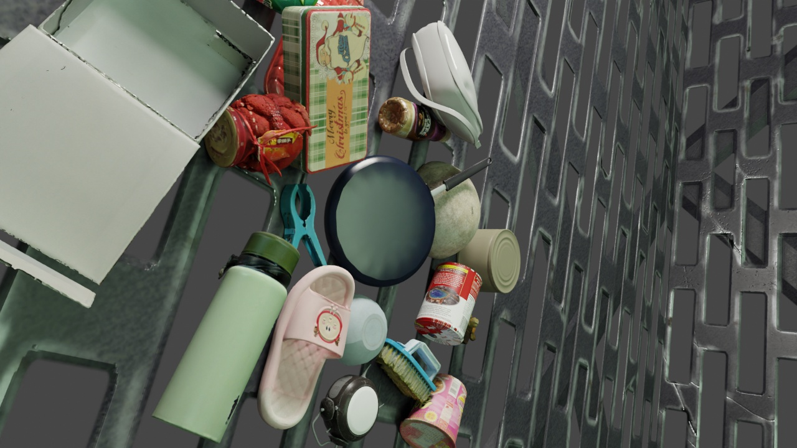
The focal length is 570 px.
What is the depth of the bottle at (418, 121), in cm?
94.8
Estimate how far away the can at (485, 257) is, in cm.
111.8
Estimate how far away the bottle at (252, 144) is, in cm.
66.7
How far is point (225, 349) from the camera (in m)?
0.601
